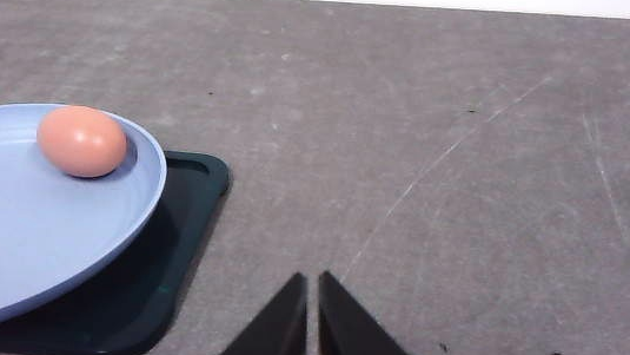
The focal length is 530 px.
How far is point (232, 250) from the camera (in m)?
0.302
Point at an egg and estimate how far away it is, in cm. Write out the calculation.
Pixel: (80, 140)
Endpoints: (78, 177), (87, 106)
Size in pixels = √((87 - 78)² + (177 - 106)²) = 72 px
Physical size ≈ 4.5 cm
Depth = focal length · physical size / size in pixels = 530 · 4.5 / 72 = 33.1 cm
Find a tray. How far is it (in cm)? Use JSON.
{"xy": [159, 291], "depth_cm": 26.5}
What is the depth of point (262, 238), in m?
0.311
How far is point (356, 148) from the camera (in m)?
0.399
